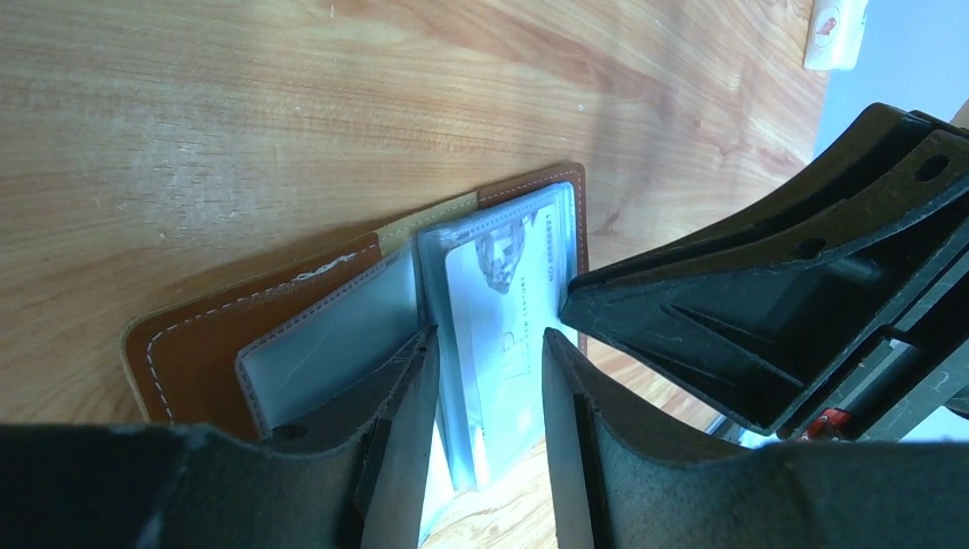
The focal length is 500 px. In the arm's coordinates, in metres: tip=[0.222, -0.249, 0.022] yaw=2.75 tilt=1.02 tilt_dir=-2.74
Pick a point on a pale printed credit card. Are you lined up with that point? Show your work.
Pale printed credit card: pixel (506, 268)
Going straight down, the gripper lands at: (480, 334)
Offset right in the image ≈ 0.012 m
Offset up in the image ≈ 0.019 m
Image right, in the arm's axes = (cos(yaw), sin(yaw)) = (cos(2.75), sin(2.75)) = (-0.924, 0.382)
Image up, in the arm's axes = (-sin(yaw), cos(yaw)) = (-0.382, -0.924)
Move = offset right · image right + offset up · image up = 0.012 · (-0.924, 0.382) + 0.019 · (-0.382, -0.924) = (-0.018, -0.013) m
New position = tip + move = (0.222, -0.249) + (-0.018, -0.013) = (0.204, -0.262) m
Length of the move = √((-0.018)² + (-0.013)²) = 0.022 m
Lined up (within 0.02 m)? 0.022 ≥ 0.02, so no
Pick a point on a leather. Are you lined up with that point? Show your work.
Leather: pixel (183, 343)
Going straight down, the gripper lands at: (480, 334)
Offset right in the image ≈ -0.076 m
Offset up in the image ≈ 0.014 m
Image right, in the arm's axes = (cos(yaw), sin(yaw)) = (cos(2.75), sin(2.75)) = (-0.924, 0.382)
Image up, in the arm's axes = (-sin(yaw), cos(yaw)) = (-0.382, -0.924)
Move = offset right · image right + offset up · image up = -0.076 · (-0.924, 0.382) + 0.014 · (-0.382, -0.924) = (0.065, -0.042) m
New position = tip + move = (0.222, -0.249) + (0.065, -0.042) = (0.287, -0.291) m
Length of the move = √(0.065² + (-0.042)²) = 0.077 m
Lined up (within 0.02 m)? 0.077 ≥ 0.02, so no
